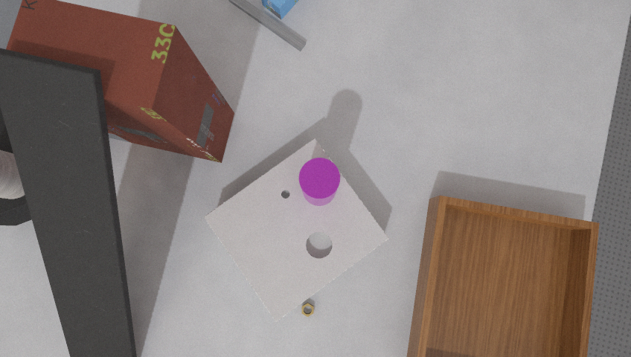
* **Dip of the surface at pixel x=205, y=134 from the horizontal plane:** 90 deg
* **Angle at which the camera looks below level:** 82 deg
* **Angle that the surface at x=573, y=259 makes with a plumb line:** 0 deg
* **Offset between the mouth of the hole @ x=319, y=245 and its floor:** 0.4 inches
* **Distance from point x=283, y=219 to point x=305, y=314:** 3.3 inches
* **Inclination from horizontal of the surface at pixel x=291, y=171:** 0 deg
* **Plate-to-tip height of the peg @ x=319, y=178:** 2.6 inches
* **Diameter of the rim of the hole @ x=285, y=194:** 0.3 inches
